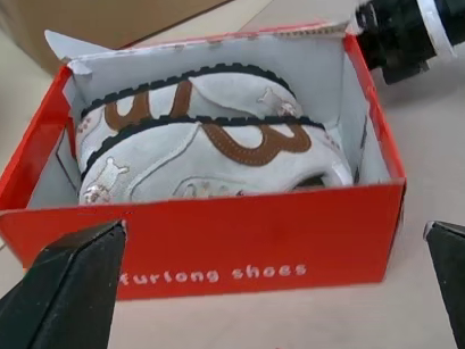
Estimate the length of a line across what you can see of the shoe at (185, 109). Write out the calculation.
Real span ≈ 14.7 cm
Edge pixels: (75, 137), (286, 84)
Span in pixels = sqrt((286 - 75)^2 + (137 - 84)^2) = 218 px
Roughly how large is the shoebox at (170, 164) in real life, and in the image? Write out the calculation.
Real span ≈ 20.4 cm
Edge pixels: (3, 171), (398, 155)
Span in pixels = sqrt((398 - 3)^2 + (171 - 155)^2) = 395 px
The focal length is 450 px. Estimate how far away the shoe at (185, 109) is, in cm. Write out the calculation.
Distance = focal length * real span / span in pixels = 450 * 14.7 / 218 = 30.3 cm
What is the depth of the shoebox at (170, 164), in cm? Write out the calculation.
Distance = focal length * real span / span in pixels = 450 * 20.4 / 395 = 23.2 cm
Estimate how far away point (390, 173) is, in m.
0.219
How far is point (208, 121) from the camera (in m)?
0.254
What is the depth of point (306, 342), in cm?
23.7
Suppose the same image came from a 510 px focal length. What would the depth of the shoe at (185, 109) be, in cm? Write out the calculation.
Distance = focal length * real span / span in pixels = 510 * 14.7 / 218 = 34.4 cm
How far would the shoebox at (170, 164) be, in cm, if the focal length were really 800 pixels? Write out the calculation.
Distance = focal length * real span / span in pixels = 800 * 20.4 / 395 = 41.3 cm
